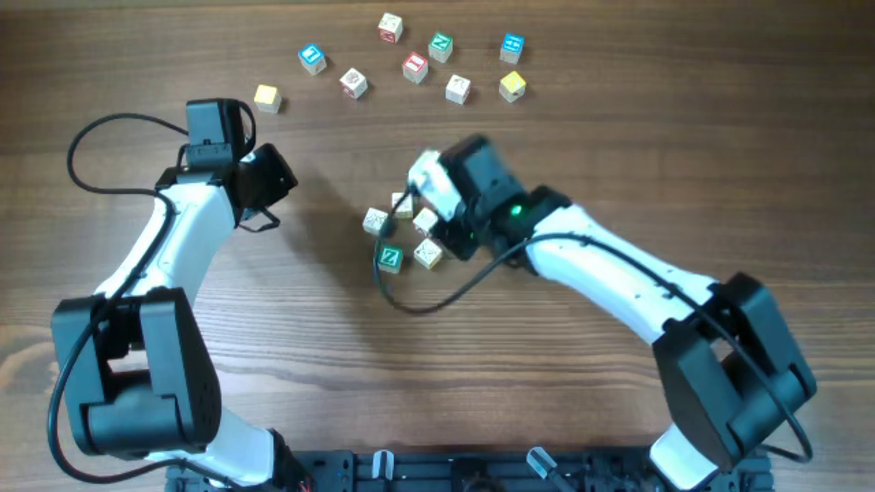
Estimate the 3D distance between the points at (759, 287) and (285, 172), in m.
0.573
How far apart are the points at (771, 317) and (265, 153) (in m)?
0.608
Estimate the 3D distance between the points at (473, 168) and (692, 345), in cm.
29.4
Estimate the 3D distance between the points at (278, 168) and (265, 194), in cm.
3.9
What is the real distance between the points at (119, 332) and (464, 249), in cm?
41.4
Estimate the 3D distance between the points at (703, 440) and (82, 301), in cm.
47.4
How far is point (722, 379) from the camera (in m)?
0.440
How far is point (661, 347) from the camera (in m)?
0.438
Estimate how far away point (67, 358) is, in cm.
44.9
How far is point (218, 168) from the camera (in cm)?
63.7
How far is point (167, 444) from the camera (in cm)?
47.0
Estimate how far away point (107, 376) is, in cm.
47.7
